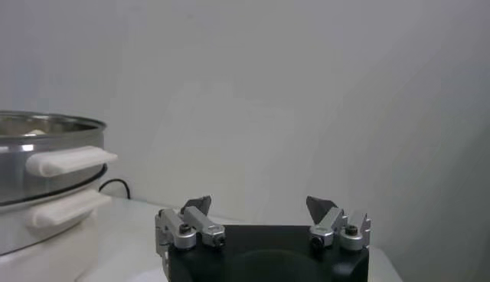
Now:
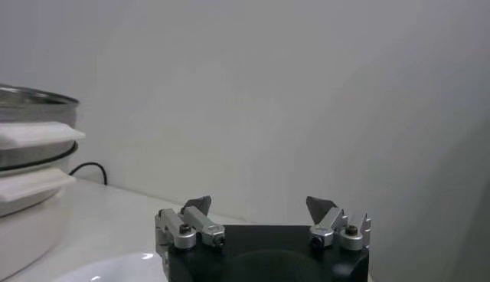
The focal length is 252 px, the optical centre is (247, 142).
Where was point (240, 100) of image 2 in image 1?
[255, 110]
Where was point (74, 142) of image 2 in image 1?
[104, 163]
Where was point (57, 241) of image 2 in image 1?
[94, 257]
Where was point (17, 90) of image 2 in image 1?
[49, 117]
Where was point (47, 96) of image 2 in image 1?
[76, 120]
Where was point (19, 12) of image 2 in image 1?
[41, 41]
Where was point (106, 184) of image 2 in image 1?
[129, 198]
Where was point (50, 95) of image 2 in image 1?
[79, 119]
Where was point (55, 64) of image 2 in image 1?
[76, 87]
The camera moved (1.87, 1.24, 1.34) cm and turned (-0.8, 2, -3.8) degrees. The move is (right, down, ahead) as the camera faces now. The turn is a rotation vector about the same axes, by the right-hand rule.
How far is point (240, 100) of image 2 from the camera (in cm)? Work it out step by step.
Match in image 1: (255, 110)
Lens distortion: small
Corrected for the turn = (255, 110) rotated by (0.8, -2, 3.8) degrees = (248, 107)
Disparity in x = 248 − 240 = 8 px, too small to triangulate
Estimated depth ≈ 55.3 cm
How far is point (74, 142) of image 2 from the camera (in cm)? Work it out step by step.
Match in image 1: (104, 163)
Lens distortion: small
Corrected for the turn = (104, 163) rotated by (0.8, -2, 3.8) degrees = (91, 150)
Disparity in x = 91 − 74 = 17 px
Pixels from centre = 91 − 247 = -156 px
Depth = (focal length × move right − pixels from centre × move ahead) ÷ disparity = (252 × 1.87 − (-156) × 1.34) ÷ 17 = (471.24 − (-209.04)) ÷ 17 = 680.28 ÷ 17 = 40.0 cm
